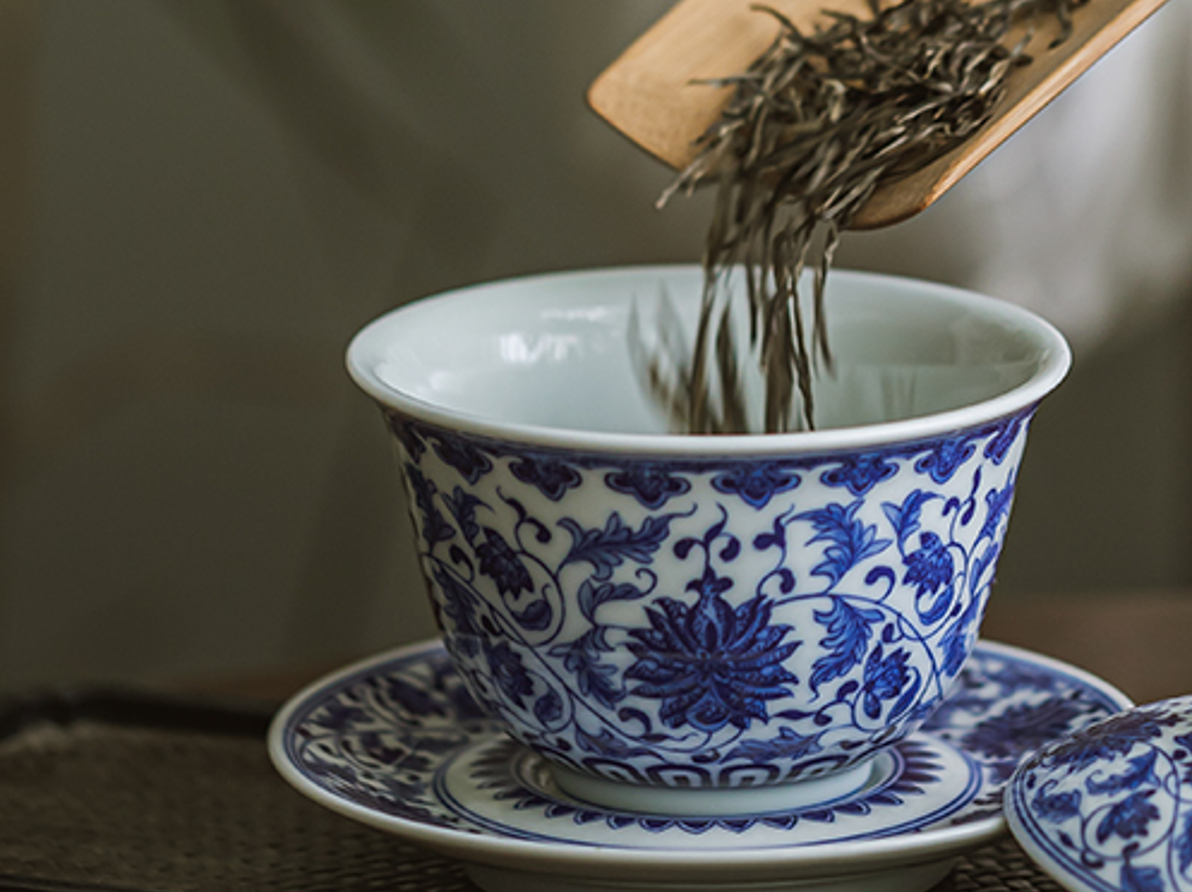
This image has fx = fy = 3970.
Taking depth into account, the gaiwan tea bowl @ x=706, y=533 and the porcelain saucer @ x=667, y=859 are 4.1 centimetres apart.
